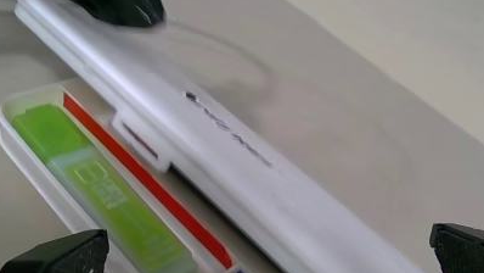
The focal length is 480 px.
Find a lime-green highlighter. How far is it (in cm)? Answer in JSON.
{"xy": [157, 252], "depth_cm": 17.8}
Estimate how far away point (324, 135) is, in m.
0.280
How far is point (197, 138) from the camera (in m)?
0.185
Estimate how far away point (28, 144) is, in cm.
20.2
